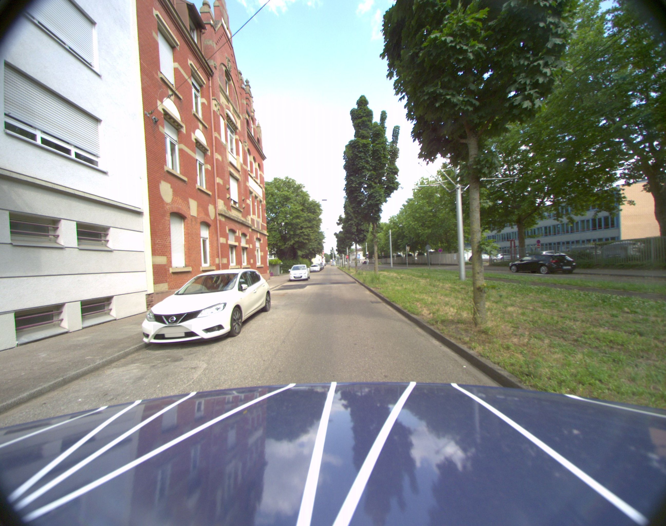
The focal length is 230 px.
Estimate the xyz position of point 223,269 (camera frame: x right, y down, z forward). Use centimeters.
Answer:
(-651, 22, 1375)

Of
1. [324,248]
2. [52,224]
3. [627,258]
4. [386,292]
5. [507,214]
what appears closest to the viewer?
[52,224]

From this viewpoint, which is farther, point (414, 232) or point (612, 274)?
point (414, 232)

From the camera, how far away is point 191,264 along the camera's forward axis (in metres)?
10.9

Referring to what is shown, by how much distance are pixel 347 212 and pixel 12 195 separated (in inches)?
835

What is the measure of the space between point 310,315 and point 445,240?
124 feet

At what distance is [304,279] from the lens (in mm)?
20835

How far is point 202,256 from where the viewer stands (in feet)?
40.5

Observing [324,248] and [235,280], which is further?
[324,248]

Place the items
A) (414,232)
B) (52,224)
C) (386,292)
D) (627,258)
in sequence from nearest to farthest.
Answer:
(52,224)
(386,292)
(627,258)
(414,232)

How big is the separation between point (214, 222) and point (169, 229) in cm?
363

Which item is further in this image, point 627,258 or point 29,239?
point 627,258

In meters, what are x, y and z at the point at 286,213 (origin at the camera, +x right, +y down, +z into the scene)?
(-8.36, -9.12, 40.97)

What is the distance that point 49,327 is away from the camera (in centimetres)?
549

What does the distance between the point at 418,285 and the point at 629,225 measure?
43.0m

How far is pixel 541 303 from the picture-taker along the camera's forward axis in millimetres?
7233

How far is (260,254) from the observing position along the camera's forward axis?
880 inches

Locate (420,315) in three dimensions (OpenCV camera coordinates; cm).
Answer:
(240, 137, 651)

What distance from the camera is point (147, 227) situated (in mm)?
8423

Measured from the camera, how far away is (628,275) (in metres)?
13.3

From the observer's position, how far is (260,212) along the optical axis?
2220 cm

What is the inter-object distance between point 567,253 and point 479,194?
23433 mm

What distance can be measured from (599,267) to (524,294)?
1505cm
